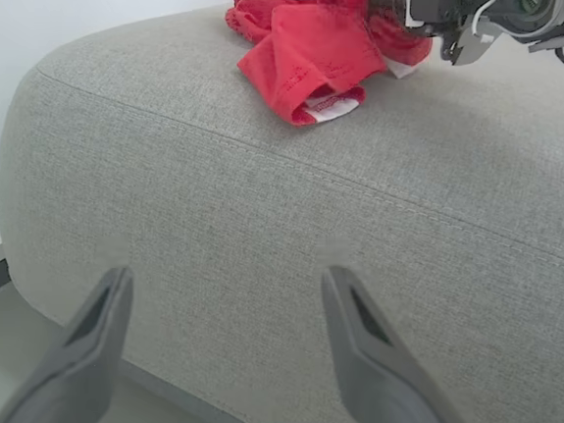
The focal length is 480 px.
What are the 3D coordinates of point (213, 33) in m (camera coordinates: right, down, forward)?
(-0.057, -0.147, 0.408)

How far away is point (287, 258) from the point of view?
0.984ft

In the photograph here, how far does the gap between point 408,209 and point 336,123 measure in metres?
0.074

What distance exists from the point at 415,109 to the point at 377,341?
27.3 centimetres

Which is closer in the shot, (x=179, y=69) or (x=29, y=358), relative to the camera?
(x=179, y=69)

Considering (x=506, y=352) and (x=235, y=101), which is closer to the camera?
(x=506, y=352)

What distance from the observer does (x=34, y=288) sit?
394mm

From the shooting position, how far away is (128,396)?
466 mm

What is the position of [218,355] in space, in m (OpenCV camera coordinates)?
(-0.046, 0.106, 0.341)

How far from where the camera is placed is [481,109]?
1.187 ft

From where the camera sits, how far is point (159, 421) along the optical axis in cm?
45.3

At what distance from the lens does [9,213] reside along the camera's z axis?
374mm

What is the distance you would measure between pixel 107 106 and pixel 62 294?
16.5cm

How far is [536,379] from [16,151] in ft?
1.266

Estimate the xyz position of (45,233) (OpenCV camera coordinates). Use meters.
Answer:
(-0.188, 0.016, 0.362)

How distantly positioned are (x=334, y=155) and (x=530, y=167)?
11.9 cm

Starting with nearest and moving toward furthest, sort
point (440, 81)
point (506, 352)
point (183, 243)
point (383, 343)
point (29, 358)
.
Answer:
point (383, 343) < point (506, 352) < point (183, 243) < point (440, 81) < point (29, 358)

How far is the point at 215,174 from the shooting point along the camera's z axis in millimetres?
310

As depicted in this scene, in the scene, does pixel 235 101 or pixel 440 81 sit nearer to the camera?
pixel 235 101

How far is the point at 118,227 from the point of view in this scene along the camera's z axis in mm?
334

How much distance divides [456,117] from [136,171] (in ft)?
0.722

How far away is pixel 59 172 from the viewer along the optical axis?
34.1 cm

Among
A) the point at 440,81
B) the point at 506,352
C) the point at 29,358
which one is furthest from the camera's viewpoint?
the point at 29,358
